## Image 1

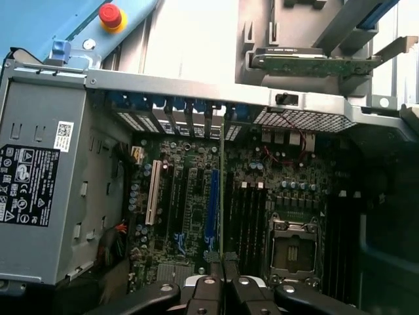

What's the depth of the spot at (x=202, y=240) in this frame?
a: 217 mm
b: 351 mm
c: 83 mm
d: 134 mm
b: 351 mm
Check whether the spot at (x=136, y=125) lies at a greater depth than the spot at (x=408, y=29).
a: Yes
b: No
b: No
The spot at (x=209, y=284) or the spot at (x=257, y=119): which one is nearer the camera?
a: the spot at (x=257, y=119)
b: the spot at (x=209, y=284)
b: the spot at (x=209, y=284)
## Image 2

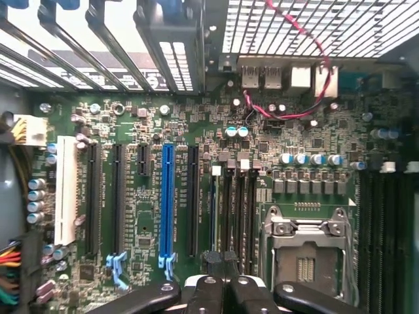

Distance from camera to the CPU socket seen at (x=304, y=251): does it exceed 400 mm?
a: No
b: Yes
a: No
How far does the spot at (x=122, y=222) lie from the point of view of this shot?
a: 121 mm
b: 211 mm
b: 211 mm
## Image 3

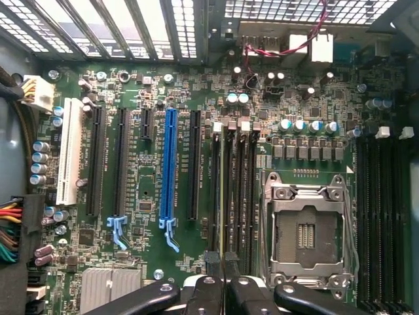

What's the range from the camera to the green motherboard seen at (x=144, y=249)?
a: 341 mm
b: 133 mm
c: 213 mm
c: 213 mm
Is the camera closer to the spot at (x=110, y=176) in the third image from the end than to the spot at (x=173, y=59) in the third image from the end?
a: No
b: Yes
b: Yes
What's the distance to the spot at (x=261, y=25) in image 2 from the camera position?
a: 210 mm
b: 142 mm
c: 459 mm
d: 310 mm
b: 142 mm
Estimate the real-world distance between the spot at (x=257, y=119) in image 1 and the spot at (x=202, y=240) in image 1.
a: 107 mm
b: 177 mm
b: 177 mm
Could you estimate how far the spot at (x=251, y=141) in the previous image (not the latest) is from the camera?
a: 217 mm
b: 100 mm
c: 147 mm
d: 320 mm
a: 217 mm
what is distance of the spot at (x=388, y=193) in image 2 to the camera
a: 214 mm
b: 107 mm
a: 214 mm
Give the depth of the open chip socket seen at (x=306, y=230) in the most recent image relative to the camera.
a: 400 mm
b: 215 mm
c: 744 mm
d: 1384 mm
b: 215 mm
